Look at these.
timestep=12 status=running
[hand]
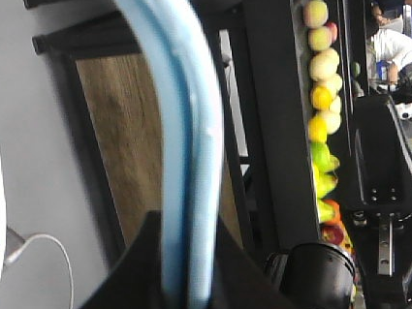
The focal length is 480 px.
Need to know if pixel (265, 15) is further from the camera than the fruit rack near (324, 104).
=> no
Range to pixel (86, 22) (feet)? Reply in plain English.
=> It's about 4.6 feet away.
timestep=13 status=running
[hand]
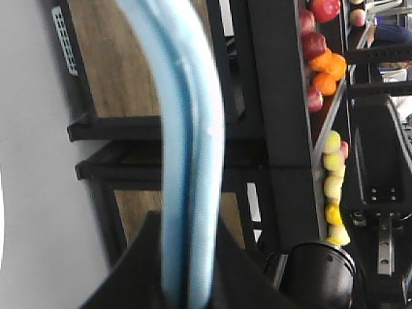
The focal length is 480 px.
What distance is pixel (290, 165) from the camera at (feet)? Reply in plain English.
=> About 3.7 feet from the camera.
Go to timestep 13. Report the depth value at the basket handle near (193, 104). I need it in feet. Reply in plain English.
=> Somewhere near 0.3 feet.
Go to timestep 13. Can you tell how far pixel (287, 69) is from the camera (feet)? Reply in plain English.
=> It's roughly 3.4 feet from the lens.
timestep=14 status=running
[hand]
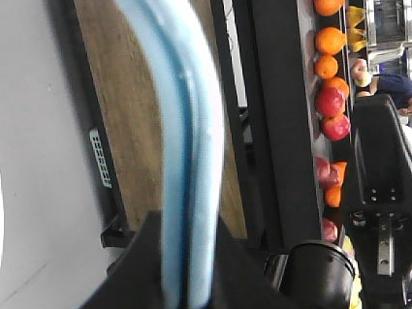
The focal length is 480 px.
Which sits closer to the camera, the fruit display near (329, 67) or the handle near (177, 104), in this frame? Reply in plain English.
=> The handle.
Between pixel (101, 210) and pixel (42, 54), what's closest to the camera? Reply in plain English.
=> Pixel (42, 54) is closest.
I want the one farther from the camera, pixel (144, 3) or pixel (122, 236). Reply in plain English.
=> It would be pixel (122, 236).
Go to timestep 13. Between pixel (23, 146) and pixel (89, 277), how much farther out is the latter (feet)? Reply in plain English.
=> Around 0.9 feet deeper.
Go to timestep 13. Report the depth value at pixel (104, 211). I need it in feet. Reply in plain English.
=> Depth: 5.4 feet.
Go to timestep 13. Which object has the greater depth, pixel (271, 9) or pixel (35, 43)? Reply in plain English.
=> Pixel (35, 43) is deeper.
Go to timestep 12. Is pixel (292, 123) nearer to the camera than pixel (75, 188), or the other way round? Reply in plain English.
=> That would be pixel (292, 123).
